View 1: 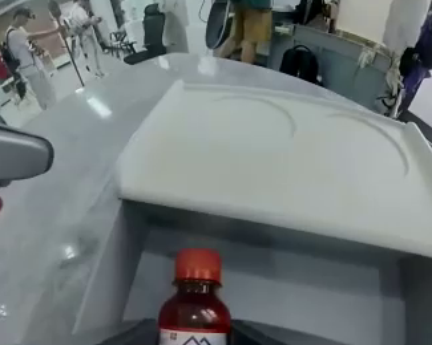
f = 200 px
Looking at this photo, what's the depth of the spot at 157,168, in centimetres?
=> ~12.0 centimetres.
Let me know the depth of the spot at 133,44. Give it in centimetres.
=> ~332.3 centimetres.
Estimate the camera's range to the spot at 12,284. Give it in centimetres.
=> ~12.2 centimetres.
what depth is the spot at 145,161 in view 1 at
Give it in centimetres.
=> ~12.4 centimetres.
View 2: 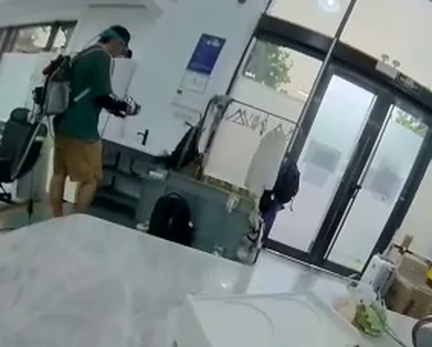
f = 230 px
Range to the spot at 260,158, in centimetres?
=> ~250.9 centimetres.
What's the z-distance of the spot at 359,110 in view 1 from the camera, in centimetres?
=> ~17.9 centimetres.
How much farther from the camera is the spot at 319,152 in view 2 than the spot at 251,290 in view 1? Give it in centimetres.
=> 245.4 centimetres.
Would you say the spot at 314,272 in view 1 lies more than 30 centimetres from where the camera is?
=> No.
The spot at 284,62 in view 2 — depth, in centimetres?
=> ~269.8 centimetres.
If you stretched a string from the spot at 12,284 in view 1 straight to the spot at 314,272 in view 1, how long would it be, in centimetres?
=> ~29.0 centimetres.
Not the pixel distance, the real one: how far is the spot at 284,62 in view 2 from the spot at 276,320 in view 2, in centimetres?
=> ~296.9 centimetres.
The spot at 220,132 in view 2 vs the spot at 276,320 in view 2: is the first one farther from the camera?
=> Yes.
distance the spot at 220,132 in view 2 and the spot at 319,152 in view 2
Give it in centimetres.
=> ~117.8 centimetres.
